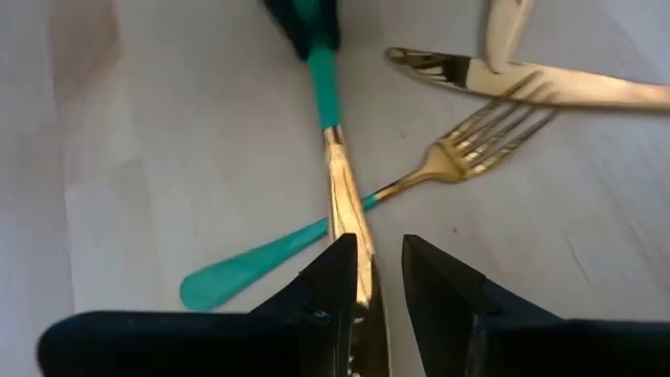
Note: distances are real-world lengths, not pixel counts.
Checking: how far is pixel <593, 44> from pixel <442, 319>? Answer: Approximately 6.0 inches.
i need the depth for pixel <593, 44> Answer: Approximately 5.9 inches.
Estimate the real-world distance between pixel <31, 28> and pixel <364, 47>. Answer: Approximately 8.6 inches.
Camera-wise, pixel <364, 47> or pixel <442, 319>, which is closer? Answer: Pixel <442, 319>.
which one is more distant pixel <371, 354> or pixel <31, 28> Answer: Pixel <31, 28>.
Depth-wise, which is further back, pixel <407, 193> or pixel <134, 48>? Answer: Pixel <134, 48>.
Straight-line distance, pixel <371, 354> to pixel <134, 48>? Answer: Approximately 8.2 inches.
